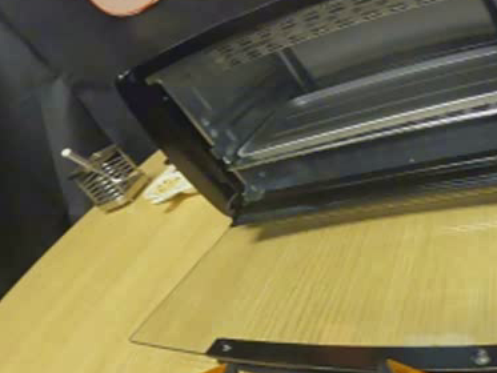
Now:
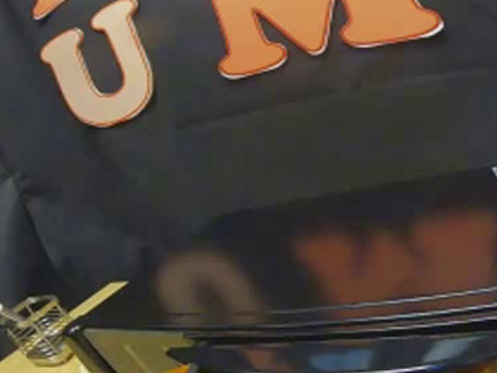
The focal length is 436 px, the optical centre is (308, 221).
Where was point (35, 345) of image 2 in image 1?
[103, 190]
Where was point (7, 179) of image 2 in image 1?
[56, 79]
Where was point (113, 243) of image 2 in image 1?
hidden
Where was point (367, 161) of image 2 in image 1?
hidden
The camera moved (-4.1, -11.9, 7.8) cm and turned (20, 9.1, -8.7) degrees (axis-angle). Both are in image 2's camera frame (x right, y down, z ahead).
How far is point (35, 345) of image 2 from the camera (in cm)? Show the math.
Match in image 1: (103, 190)
Lens distortion: too large to triangulate
Estimated depth ~ 57.7 cm
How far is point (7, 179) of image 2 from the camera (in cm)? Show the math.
Match in image 1: (56, 79)
Lens distortion: too large to triangulate
Estimated depth ~ 93.7 cm
